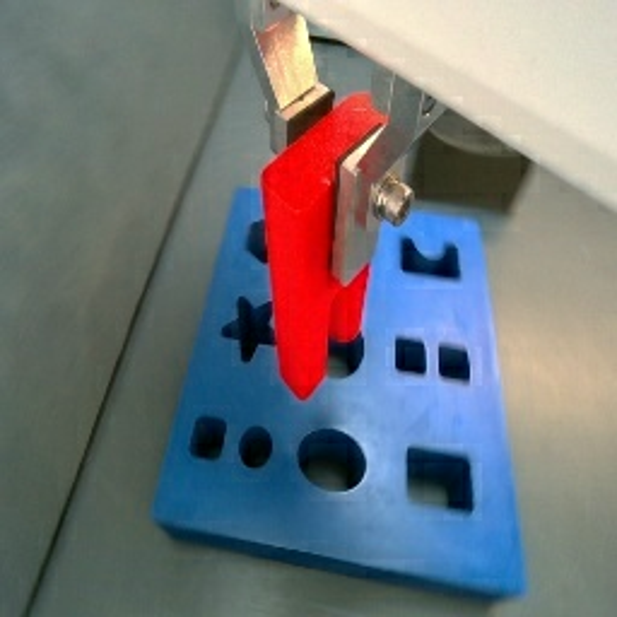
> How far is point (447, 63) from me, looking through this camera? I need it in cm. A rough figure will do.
~7 centimeters.
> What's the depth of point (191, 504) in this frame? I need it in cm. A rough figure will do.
~24 centimeters.
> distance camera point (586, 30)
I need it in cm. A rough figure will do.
~6 centimeters.
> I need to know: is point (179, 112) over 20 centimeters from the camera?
Yes.
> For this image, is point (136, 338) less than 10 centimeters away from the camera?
No.
